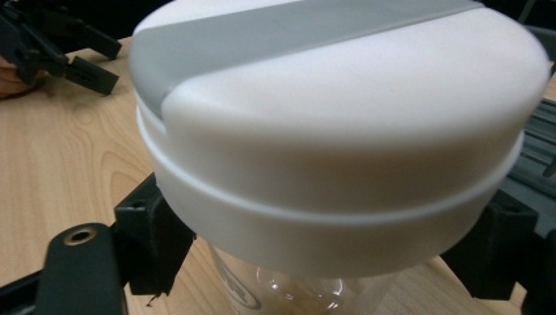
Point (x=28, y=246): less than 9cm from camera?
no
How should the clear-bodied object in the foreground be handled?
Grip it gently and keep it upright.
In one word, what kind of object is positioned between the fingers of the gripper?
Container
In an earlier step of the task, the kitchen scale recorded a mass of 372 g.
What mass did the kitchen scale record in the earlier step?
372 g
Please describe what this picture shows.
A clear container with a white and grey lid stands between black gripper fingers above a light wood-grain surface, with another dark mechanical device in the upper left.
